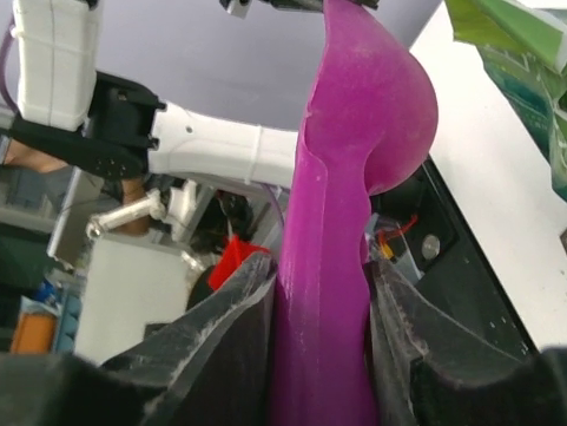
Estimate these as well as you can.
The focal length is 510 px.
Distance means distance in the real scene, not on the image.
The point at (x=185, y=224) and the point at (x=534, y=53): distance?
Roughly 152.2 cm in a straight line.
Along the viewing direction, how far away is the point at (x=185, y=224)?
The point at (x=185, y=224) sits about 167.0 cm away.
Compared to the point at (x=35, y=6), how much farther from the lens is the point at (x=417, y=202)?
Looks like 27.4 cm.
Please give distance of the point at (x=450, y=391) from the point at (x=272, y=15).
roughly 78.2 cm
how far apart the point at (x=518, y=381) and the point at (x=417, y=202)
roughly 61.7 cm
